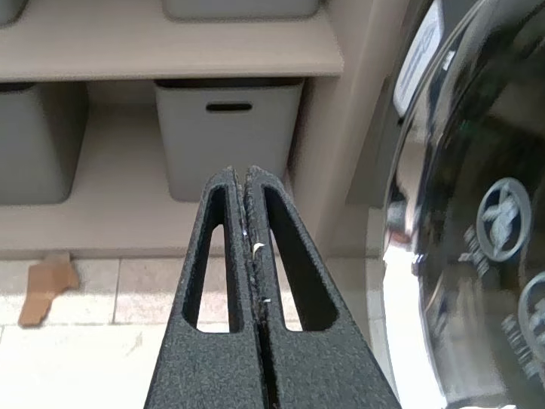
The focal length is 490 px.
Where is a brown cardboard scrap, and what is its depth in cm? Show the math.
Pixel: (53, 278)
Edges: (22, 308), (70, 260)
Apparent size = √((70 - 22)² + (308 - 260)²) = 68 px
Actual size ≈ 12.4 cm
Depth = focal length × actual size / apparent size = 490 × 12.4 / 68 = 89.4 cm
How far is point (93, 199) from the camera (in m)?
1.041
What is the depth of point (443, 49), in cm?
39.2
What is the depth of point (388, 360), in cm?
48.1
